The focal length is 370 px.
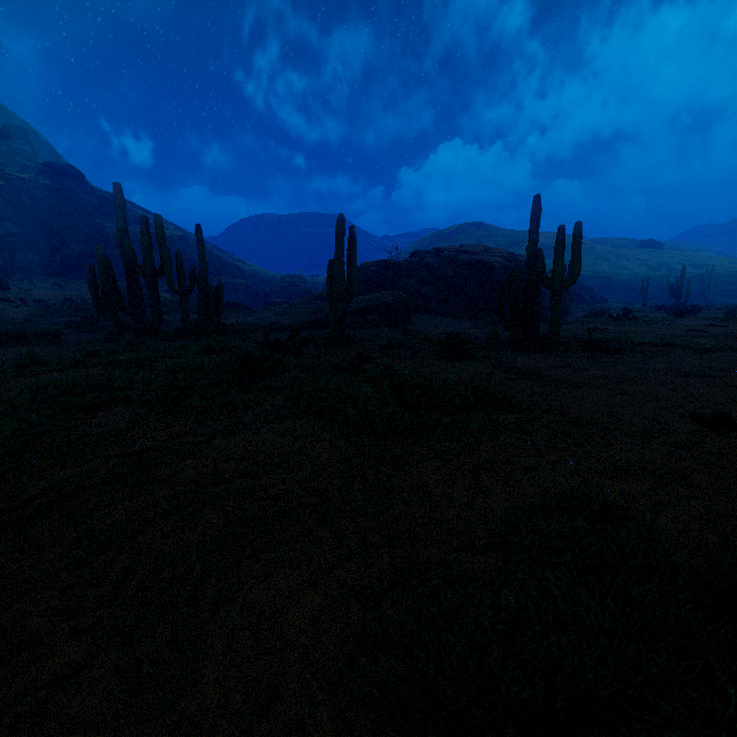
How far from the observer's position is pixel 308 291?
146ft

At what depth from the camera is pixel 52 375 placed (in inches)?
252

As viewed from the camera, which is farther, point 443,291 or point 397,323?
point 443,291

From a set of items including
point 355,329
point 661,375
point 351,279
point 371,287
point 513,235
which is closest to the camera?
point 661,375

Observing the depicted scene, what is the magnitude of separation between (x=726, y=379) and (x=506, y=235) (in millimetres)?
82500

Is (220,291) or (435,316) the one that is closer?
(220,291)

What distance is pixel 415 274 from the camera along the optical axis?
23125 mm

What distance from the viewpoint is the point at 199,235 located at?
12766 mm

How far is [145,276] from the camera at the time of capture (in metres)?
14.0

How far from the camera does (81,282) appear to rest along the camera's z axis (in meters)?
34.7

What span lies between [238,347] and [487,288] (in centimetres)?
1500

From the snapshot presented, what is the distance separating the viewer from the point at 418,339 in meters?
10.7

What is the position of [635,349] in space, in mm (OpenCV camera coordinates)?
(6743, -481, 9320)

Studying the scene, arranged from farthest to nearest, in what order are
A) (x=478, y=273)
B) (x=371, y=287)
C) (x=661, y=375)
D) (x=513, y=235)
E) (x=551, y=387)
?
1. (x=513, y=235)
2. (x=371, y=287)
3. (x=478, y=273)
4. (x=661, y=375)
5. (x=551, y=387)

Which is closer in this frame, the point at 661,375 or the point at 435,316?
the point at 661,375

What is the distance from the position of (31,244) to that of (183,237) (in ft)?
53.4

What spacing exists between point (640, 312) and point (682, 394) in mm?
25050

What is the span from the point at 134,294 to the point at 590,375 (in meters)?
15.4

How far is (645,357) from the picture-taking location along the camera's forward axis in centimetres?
801

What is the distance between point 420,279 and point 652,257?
246 ft

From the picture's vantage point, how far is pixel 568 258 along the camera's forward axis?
225 feet

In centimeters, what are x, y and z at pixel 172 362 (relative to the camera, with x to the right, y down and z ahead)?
(-404, -13, 758)

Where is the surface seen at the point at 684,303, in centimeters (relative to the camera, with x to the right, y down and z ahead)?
(2914, -600, 3397)
